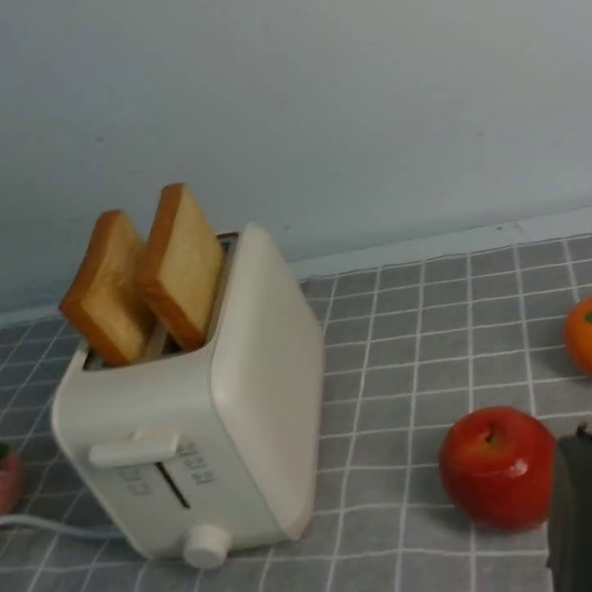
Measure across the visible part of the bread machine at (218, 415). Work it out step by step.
Real span ~ 16.8 cm
Edges: (156, 331), (303, 530)
Span in the image = sqrt((303 - 156)**2 + (530 - 331)**2) = 247 px
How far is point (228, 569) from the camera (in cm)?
53.2
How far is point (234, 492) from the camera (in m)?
0.476
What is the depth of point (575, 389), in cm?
57.9
